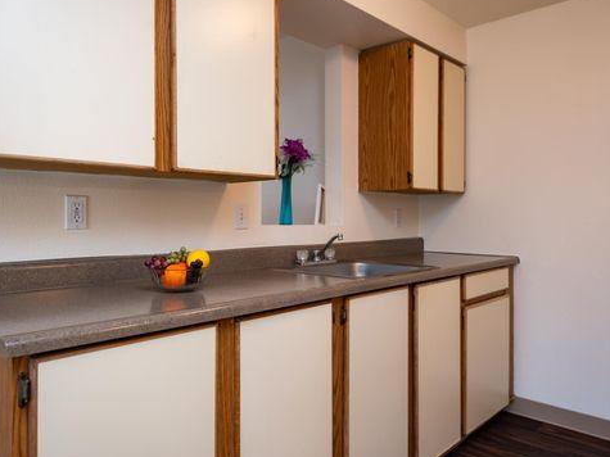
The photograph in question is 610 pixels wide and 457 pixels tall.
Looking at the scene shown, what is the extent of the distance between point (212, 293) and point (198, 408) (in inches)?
13.5

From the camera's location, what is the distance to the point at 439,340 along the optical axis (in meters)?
2.18

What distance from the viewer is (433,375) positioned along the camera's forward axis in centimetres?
214

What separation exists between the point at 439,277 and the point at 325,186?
2.84 feet

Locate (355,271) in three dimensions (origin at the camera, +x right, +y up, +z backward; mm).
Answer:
(266, -228, -2539)

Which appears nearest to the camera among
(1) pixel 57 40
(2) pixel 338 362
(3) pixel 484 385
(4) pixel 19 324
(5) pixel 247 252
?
(4) pixel 19 324

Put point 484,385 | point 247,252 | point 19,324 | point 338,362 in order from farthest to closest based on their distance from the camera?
point 484,385 > point 247,252 > point 338,362 > point 19,324

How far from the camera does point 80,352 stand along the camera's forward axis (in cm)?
102

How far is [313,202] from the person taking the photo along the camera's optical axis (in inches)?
125

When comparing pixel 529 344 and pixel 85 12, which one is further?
pixel 529 344

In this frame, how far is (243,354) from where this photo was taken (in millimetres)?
1354

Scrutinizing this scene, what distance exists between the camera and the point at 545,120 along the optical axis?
2682 mm

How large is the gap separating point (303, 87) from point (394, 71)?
0.81 m

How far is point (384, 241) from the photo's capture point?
9.50 feet

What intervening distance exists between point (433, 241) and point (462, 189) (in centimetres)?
41

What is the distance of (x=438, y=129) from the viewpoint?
9.02ft

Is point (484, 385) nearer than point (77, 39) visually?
No

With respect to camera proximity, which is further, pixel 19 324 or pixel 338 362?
pixel 338 362

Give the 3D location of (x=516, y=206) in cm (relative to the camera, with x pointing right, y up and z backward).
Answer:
(124, 13, -281)

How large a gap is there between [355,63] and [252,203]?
1.15 metres

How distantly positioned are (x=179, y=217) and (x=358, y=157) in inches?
50.1

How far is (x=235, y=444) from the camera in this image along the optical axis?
1.34 metres

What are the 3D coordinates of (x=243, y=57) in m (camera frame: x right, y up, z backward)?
(-0.22, 0.60, -1.65)
